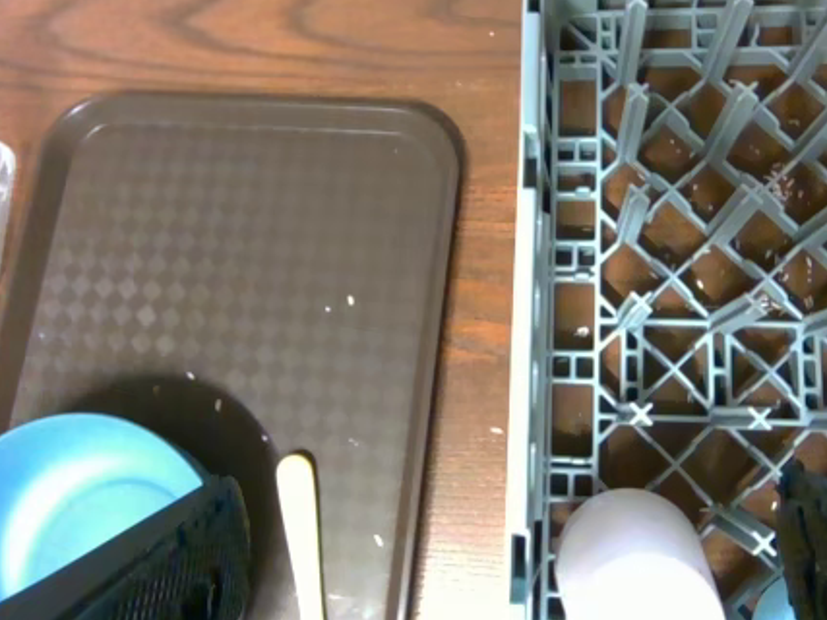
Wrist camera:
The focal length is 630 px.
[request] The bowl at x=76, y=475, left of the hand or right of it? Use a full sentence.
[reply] Horizontally, the bowl at x=76, y=475 is offset from the gripper to the left.
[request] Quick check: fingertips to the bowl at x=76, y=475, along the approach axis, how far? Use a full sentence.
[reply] For the fingertips to be even with the bowl at x=76, y=475, the arm must advance 236mm.
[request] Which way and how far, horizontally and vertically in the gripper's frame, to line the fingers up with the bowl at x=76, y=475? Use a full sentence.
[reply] To center the bowl at x=76, y=475 on the tool axis, the gripper moves 268mm to the left and 193mm down.
